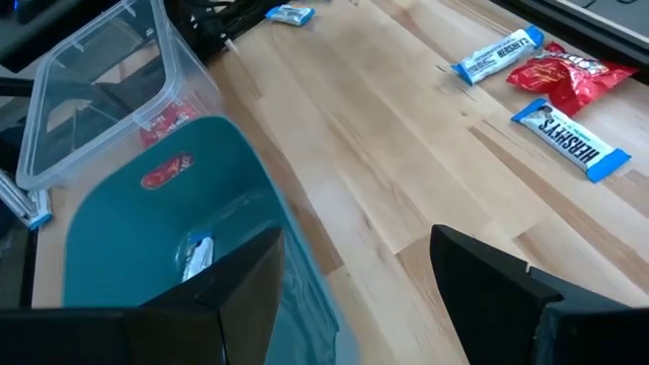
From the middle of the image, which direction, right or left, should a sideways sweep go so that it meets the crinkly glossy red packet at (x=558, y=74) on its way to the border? Right.
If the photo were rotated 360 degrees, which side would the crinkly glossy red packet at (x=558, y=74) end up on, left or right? Right.
